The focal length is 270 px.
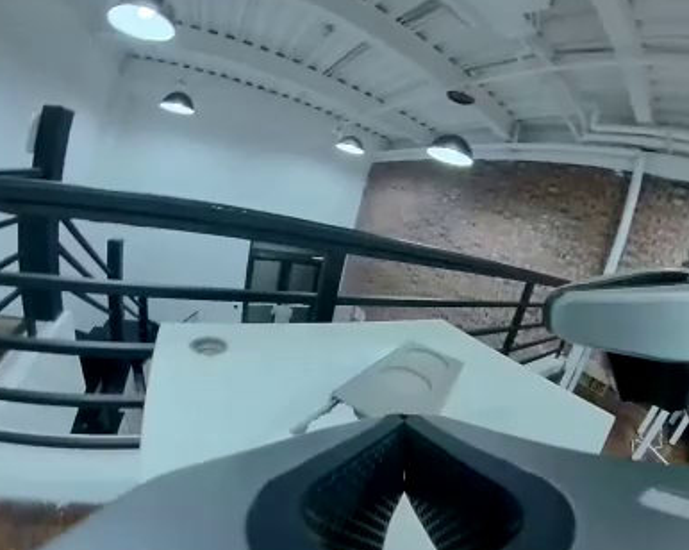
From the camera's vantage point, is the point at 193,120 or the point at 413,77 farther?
the point at 193,120

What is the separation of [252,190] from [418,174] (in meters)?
3.336

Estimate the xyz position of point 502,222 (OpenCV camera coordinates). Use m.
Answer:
(2.168, -0.766, 3.311)

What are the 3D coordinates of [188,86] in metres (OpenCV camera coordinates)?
(-3.001, -3.414, 4.268)

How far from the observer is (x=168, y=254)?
4838 mm

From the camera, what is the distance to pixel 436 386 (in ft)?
1.174

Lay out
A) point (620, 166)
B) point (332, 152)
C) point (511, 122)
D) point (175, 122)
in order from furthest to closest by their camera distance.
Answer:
point (332, 152)
point (175, 122)
point (511, 122)
point (620, 166)

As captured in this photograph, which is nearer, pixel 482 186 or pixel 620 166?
pixel 620 166

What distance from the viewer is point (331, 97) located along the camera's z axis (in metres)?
3.821

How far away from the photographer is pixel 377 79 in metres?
3.397

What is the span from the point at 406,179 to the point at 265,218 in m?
5.163

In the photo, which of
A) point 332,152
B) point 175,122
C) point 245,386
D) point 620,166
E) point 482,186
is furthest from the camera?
point 332,152

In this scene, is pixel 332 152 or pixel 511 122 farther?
pixel 332 152

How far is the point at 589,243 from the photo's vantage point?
2258 millimetres

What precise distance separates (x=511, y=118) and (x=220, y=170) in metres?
5.090

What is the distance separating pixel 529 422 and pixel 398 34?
3.110 m

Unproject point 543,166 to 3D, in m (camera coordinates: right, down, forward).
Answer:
(2.523, -1.470, 2.793)

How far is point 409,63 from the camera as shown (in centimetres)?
229.6

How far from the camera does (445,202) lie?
431.5cm

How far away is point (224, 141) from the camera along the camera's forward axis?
4.904 meters

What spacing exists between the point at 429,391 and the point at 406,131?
5.107 meters

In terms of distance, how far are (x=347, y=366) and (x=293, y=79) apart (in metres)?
4.341

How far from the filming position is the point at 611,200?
2.048 meters
